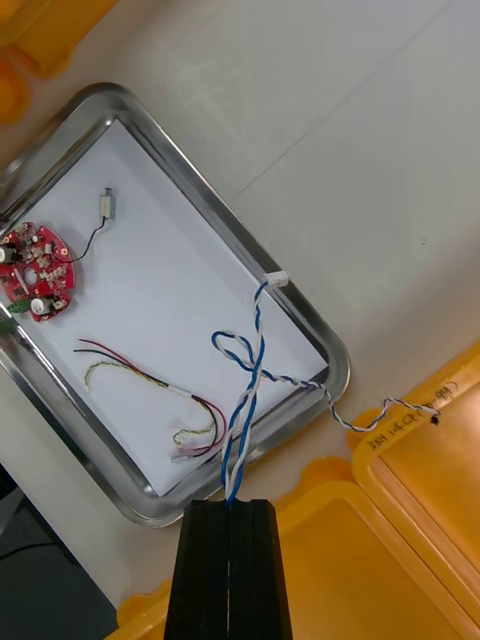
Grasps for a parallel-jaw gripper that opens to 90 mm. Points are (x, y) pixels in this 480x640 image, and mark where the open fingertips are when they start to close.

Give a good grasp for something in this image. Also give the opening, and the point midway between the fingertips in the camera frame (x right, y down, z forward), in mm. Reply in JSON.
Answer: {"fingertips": [[93, 205], [126, 203]], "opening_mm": 33, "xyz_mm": [-114, -108, 371]}

